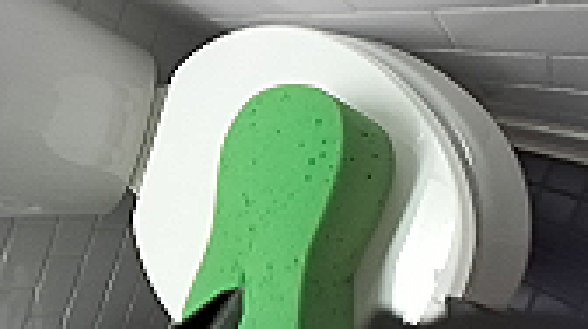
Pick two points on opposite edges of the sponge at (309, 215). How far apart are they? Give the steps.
Real span ~ 11.0 cm
Endpoints: (218, 193), (367, 230)
Span in the image = sqrt((367 - 218)**2 + (230 - 193)**2) = 154 px
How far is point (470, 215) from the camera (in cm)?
17.8
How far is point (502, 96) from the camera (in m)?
0.38
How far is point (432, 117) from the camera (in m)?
0.20
